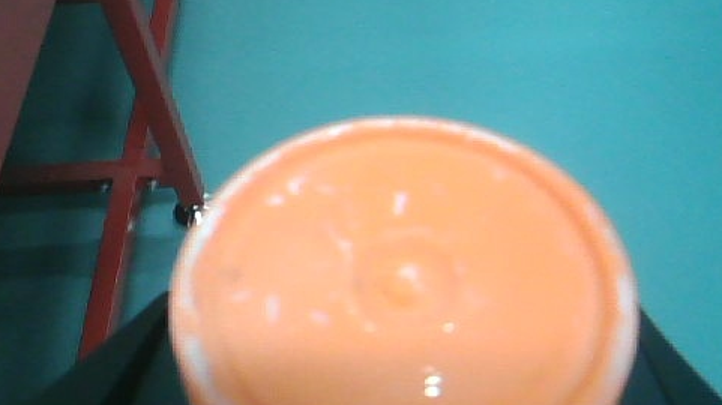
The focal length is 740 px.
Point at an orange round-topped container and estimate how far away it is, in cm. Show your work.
Location: (406, 300)
Edges: (171, 317), (637, 317)
Span in the image = 637 - 171 = 466 px
Physical span: about 5.5 cm
Distance from the camera = focal length * physical span / span in the image = 740 * 5.5 / 466 = 8.7 cm
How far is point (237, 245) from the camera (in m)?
0.094
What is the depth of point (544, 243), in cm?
9.4
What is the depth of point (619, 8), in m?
1.721
